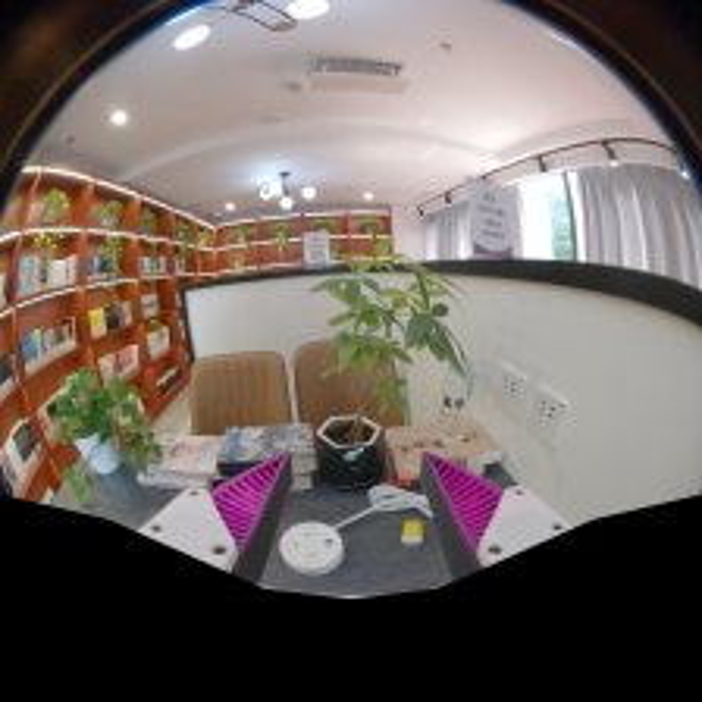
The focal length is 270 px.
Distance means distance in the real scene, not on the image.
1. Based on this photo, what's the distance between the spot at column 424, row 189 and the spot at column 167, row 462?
Looks like 13.1 feet.
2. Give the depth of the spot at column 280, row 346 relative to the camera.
It's 5.1 feet away.
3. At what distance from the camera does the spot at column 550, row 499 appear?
1.1 feet, roughly.
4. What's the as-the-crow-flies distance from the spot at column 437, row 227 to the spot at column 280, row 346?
Somewhere around 11.2 feet.
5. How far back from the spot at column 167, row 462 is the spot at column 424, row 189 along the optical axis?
Roughly 9.1 feet farther from the camera.
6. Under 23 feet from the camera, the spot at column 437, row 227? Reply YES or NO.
YES
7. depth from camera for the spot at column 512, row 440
It's 1.6 feet away.
